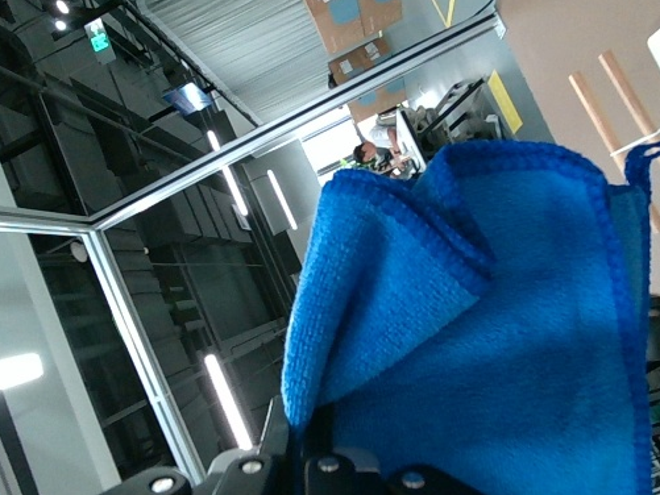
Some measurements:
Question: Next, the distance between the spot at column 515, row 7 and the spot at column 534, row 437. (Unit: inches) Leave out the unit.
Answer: 44.7

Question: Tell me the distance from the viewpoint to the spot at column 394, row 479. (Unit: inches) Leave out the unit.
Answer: 4.4

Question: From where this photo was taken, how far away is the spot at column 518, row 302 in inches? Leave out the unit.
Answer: 6.1

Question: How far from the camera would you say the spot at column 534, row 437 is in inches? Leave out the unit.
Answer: 6.1

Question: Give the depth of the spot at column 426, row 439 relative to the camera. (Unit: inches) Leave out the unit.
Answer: 6.2

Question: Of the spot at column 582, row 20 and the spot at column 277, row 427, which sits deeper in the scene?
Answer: spot at column 582, row 20

